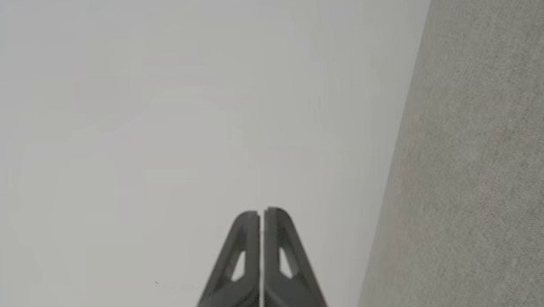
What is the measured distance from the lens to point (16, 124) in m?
0.595

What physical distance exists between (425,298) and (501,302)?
0.102m

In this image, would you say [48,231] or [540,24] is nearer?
[540,24]

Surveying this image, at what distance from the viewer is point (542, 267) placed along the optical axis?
204mm

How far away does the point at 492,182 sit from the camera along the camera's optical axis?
0.809 feet

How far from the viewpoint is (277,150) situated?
0.651 m

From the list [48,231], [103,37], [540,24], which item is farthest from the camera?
[48,231]

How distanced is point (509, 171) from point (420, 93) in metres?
0.145

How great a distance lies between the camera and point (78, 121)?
1.973ft

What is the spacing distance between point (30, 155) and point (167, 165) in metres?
0.200

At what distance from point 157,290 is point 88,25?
0.462 meters

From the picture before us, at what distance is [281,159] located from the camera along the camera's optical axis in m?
0.658

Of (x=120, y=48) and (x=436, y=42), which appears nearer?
(x=436, y=42)

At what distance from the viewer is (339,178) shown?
2.219ft

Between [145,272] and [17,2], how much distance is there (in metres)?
0.461

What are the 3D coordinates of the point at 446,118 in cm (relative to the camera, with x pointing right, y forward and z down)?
(12.2, 31.0, -2.4)

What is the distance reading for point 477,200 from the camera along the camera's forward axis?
10.24 inches

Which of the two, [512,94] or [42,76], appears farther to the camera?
[42,76]

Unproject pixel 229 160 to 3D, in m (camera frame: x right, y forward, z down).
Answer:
(-0.063, 0.655, 0.013)

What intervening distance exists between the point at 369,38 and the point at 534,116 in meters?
0.380

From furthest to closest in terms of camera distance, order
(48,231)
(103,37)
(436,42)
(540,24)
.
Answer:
(48,231)
(103,37)
(436,42)
(540,24)

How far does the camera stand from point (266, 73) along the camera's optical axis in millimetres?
595

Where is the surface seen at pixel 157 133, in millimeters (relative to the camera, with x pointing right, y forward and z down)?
(-166, 625, -27)
